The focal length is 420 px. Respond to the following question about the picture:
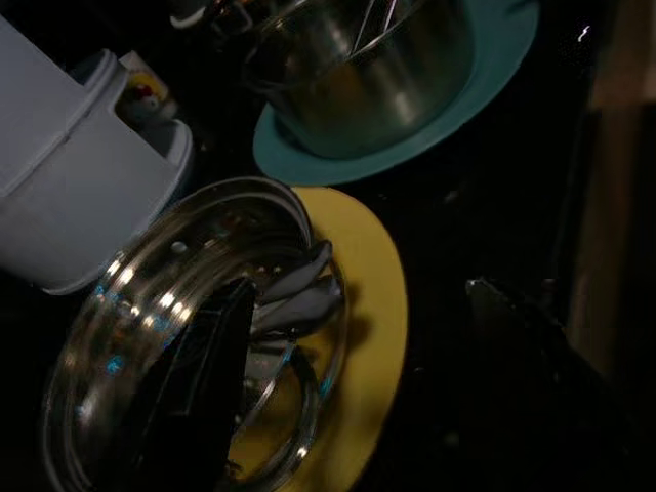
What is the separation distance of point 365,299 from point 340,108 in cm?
12.3

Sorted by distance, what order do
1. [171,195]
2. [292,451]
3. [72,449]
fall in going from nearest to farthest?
[292,451] → [72,449] → [171,195]

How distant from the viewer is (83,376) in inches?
9.32

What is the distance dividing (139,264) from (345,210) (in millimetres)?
140

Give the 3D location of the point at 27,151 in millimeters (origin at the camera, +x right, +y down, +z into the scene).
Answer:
(-232, -69, 320)

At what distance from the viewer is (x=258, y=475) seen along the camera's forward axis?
16.0 centimetres

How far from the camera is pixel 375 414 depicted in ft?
0.532

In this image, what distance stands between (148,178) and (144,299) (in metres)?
0.164

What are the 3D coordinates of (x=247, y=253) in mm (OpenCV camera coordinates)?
(-53, 8, 266)

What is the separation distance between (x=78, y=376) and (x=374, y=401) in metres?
0.175

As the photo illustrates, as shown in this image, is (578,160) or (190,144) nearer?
(578,160)

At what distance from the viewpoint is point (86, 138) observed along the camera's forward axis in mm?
349

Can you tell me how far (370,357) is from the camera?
0.589 feet

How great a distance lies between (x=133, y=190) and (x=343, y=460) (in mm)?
317

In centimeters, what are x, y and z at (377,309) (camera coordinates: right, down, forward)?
(2.2, 3.1, 19.3)

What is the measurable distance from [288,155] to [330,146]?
1.97 inches

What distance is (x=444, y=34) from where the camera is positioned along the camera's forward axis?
250 mm

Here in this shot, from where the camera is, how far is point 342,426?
0.549 ft

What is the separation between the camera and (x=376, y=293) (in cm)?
19.8

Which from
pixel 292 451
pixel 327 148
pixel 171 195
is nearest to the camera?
pixel 292 451

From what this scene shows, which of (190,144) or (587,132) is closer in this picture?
(587,132)

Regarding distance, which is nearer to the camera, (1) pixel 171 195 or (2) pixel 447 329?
(2) pixel 447 329

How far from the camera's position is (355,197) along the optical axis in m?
0.265
